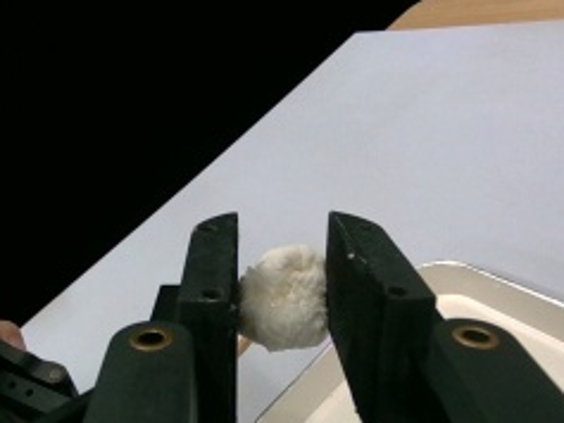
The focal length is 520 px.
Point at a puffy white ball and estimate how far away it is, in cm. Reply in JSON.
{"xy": [284, 310], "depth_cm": 8.7}
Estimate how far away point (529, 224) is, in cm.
26.7
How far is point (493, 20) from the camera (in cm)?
45.3
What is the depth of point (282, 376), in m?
0.29
